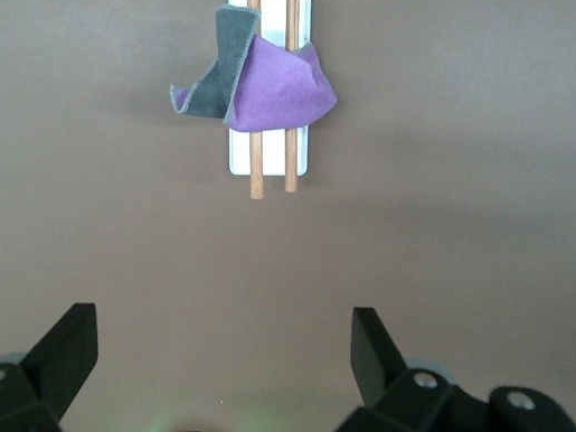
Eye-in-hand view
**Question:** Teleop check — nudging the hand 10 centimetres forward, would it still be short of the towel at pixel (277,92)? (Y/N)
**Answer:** Y

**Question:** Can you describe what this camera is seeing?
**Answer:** A two-toned cloth is draped over a pair of rods, with a pale rounded rectangular piece behind them, near the top of the view. The surface around them is plain and brownish grey. Dark gripper parts show at the two bottom corners.

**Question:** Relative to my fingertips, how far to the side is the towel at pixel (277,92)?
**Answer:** Best guess: 3.5 centimetres right.

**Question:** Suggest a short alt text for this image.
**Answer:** A purple and grey cloth hanging over two wooden-looking rods, seen from between a robot's black gripper fingers.

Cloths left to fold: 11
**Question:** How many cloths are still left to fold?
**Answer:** There are 11 cloths left to fold.

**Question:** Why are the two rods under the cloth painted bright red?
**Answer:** The rods aren't red; they are a light tan, wood-like colour.

